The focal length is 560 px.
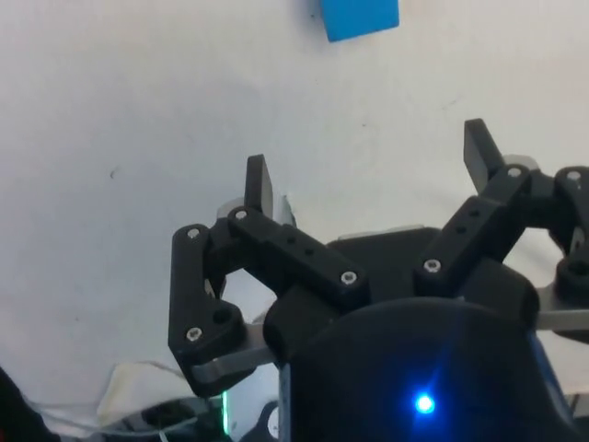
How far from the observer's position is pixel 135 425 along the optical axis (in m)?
0.752

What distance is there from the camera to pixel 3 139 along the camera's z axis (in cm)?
47.2

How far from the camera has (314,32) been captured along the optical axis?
0.427 meters

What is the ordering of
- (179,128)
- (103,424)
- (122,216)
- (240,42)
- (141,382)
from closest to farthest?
(240,42), (179,128), (122,216), (141,382), (103,424)

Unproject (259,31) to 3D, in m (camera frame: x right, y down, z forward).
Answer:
(-0.028, -0.150, 0.424)

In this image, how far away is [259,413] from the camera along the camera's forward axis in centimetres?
77.2

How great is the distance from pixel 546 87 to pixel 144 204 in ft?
1.209

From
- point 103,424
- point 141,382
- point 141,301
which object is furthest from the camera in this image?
point 103,424

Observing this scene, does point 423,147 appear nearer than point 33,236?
Yes

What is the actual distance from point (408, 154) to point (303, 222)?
4.74 inches

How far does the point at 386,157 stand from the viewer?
508 mm

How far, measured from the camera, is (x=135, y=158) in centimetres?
49.3

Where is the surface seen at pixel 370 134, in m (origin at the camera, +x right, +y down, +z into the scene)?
(0.065, -0.084, 0.491)

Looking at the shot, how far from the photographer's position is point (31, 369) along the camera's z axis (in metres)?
0.684

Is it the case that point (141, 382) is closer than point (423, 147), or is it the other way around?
point (423, 147)

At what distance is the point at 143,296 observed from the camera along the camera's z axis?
612 mm

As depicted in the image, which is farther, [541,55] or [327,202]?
[327,202]

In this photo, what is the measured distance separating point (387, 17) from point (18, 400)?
0.654m

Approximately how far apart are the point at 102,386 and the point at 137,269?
0.724ft

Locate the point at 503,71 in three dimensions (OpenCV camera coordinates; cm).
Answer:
(16.9, -13.0, 45.9)

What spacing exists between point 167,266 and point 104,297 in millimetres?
85

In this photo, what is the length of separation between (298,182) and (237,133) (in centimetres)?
7.6

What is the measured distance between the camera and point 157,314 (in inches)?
24.93
